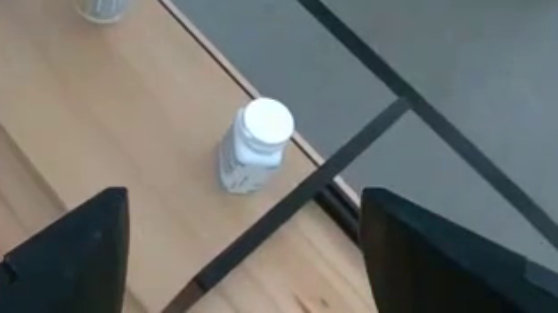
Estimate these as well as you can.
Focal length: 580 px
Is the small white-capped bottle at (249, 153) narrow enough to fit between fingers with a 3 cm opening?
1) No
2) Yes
1
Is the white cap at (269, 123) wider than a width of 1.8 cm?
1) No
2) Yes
2
